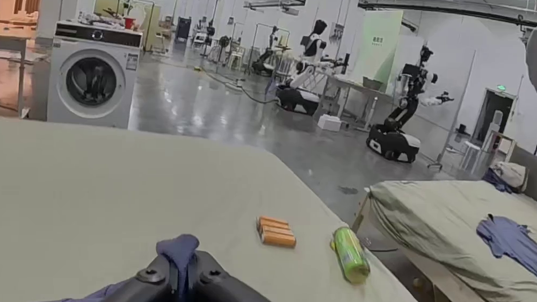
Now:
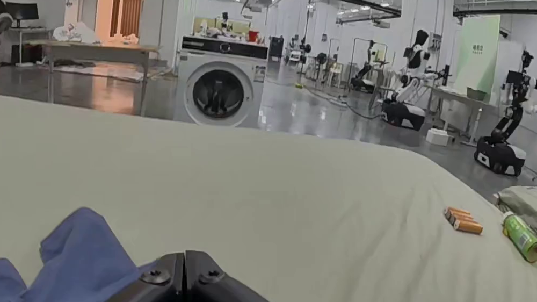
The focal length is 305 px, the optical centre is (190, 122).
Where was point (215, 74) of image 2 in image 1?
[90, 61]
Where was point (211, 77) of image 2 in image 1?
[88, 63]
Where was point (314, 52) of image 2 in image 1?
[218, 36]
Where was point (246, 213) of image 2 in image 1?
[22, 219]
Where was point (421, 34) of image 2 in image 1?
[320, 23]
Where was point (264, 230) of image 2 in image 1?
[29, 237]
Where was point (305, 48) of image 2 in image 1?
[211, 31]
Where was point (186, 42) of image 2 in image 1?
[60, 29]
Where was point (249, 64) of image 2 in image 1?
[122, 52]
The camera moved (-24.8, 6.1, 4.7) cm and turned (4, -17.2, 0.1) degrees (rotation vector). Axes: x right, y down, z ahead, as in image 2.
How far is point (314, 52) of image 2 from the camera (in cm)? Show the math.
In image 1: (218, 36)
Lens distortion: too large to triangulate
Depth: about 746.9 cm
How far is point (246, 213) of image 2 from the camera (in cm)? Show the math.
In image 1: (22, 219)
Lens distortion: too large to triangulate
Depth: about 50.0 cm
